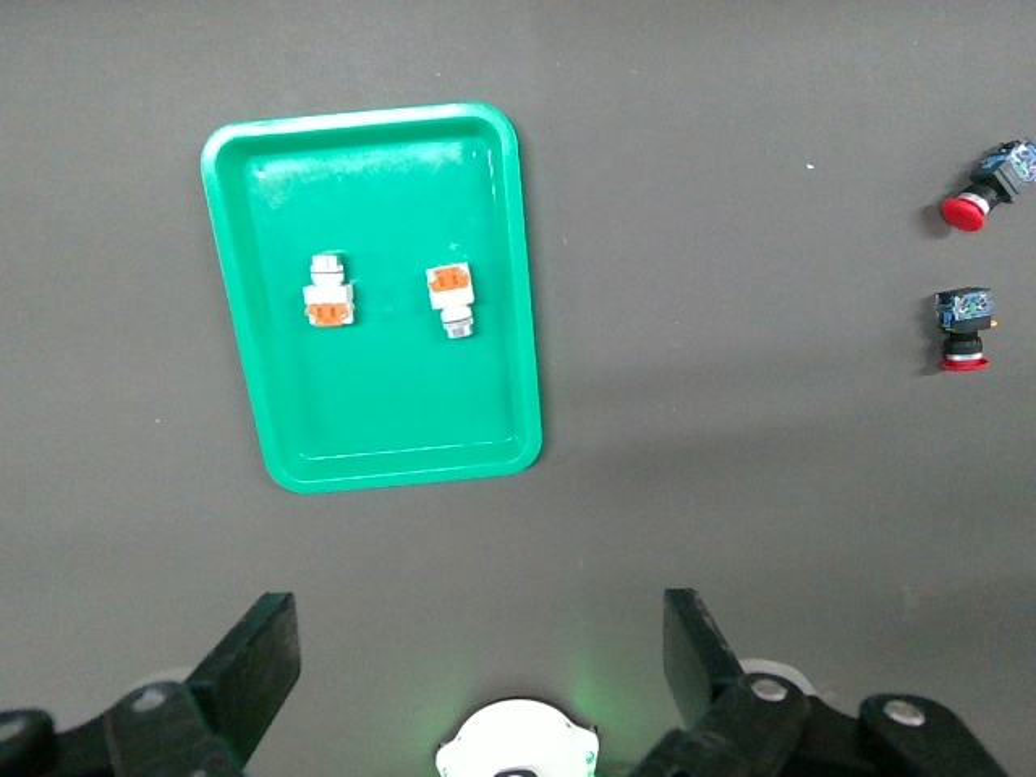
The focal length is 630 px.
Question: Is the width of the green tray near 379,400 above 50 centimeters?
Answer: No

